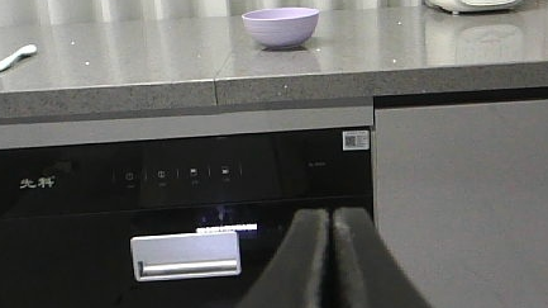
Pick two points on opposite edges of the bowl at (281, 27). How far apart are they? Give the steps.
Actual size ≈ 11.5 cm
Endpoints: (244, 27), (314, 27)
Apparent size = 314 - 244 = 70 px
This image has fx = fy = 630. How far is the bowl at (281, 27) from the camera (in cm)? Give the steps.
Distance from the camera = focal length · actual size / apparent size = 630 · 11.5 / 70 = 103.5 cm
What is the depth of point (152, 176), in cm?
93.3
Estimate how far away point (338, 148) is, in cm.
93.1
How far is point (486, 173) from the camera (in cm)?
94.2
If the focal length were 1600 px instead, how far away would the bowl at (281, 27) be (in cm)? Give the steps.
Distance from the camera = focal length · actual size / apparent size = 1600 · 11.5 / 70 = 262.9 cm
